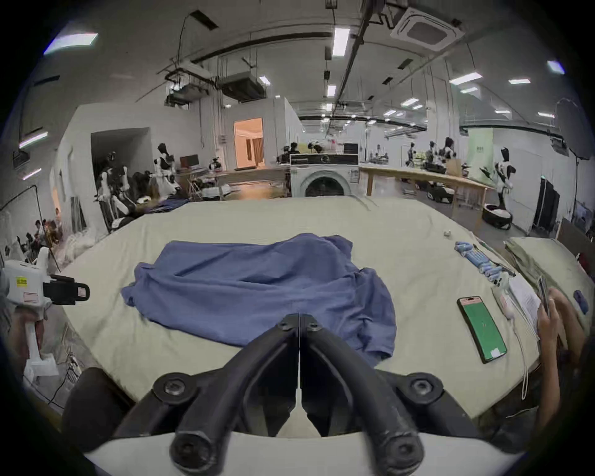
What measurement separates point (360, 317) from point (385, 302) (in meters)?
0.049

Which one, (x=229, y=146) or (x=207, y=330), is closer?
(x=207, y=330)

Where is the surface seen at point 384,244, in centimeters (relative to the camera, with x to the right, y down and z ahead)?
(26.4, 2.0, 49.6)

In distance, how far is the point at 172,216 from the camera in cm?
86.9

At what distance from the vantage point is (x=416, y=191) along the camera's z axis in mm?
4041

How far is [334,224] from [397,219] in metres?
0.287

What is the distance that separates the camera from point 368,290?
286 mm

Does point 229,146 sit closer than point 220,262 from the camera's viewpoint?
No

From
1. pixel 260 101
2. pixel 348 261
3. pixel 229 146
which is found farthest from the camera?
pixel 229 146

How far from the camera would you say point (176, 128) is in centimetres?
391.8

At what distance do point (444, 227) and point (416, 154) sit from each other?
244.59 inches

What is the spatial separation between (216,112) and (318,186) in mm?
5917

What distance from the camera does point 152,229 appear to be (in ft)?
2.278

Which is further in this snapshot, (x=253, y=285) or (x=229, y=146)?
(x=229, y=146)

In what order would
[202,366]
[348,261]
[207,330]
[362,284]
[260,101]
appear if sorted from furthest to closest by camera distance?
[260,101], [348,261], [362,284], [207,330], [202,366]

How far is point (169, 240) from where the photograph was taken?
0.578 metres

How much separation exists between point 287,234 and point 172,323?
0.434 m

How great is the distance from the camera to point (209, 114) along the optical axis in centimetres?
459.1

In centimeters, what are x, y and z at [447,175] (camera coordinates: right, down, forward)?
(170.0, -71.3, 144.6)

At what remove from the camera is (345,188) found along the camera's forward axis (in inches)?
56.90

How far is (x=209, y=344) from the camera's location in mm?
229

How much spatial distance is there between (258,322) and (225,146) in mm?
6946

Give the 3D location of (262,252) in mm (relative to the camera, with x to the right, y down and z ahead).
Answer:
(-89, 36, 447)
